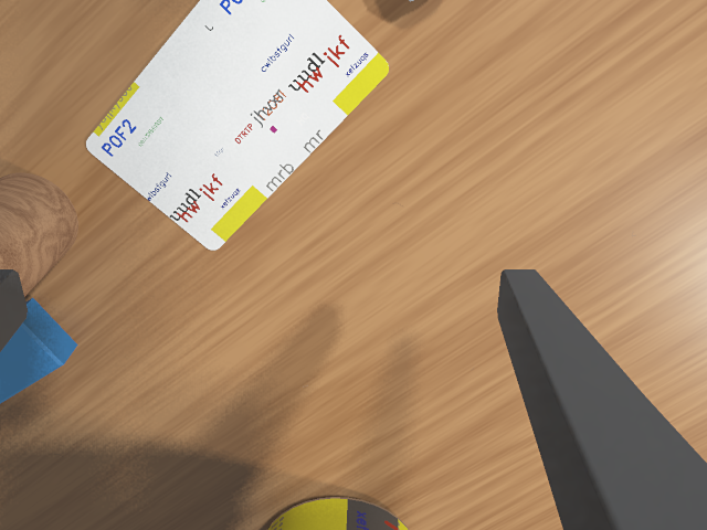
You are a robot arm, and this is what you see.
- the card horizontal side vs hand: Left
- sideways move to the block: Left: 4 in
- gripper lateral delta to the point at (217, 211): Left: 1 in
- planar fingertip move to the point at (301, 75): Right: 0 in / up: 1 in
